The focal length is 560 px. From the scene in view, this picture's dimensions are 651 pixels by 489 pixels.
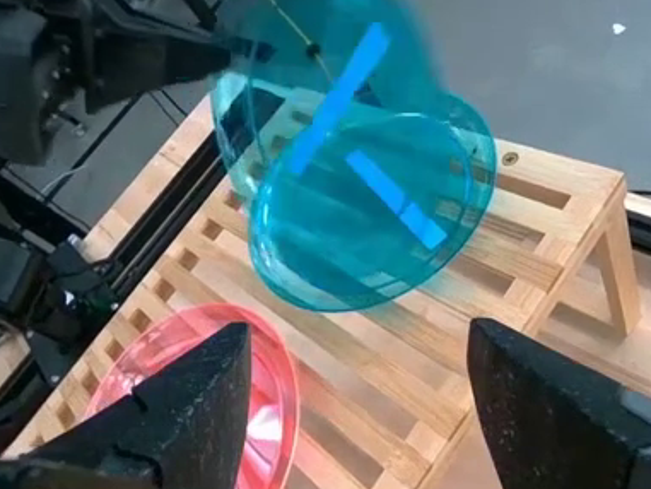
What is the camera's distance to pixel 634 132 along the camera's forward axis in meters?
1.45

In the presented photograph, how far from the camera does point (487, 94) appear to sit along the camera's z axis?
1.76m

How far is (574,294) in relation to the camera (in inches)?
16.27

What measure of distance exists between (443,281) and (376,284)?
0.117 feet

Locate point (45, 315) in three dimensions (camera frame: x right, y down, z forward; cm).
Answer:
(-31.9, 8.1, 61.8)

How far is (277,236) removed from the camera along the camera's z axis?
1.125 feet

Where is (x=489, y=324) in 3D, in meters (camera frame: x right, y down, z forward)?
(0.030, 0.015, 0.104)

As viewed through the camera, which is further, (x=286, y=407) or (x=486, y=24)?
(x=486, y=24)

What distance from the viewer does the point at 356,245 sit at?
32.2 centimetres

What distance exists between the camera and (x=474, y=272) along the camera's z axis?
281 mm

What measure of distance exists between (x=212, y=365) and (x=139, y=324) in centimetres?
32.7

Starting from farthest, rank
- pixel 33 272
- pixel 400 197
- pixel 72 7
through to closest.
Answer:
pixel 33 272, pixel 400 197, pixel 72 7

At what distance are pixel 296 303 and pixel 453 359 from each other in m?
0.09

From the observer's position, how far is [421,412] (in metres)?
0.26

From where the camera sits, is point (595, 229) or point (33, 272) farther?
point (33, 272)

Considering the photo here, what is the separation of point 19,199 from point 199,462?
4.863 ft

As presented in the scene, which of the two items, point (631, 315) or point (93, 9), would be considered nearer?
point (93, 9)

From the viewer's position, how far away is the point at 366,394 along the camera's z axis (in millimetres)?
274

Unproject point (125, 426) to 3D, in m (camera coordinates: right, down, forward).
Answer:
(-0.023, 0.021, 0.063)

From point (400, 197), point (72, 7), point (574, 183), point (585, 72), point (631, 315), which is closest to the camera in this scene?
point (72, 7)

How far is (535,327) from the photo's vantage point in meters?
0.26

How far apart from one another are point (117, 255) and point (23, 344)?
0.18 metres

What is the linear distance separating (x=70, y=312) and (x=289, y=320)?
0.43 m
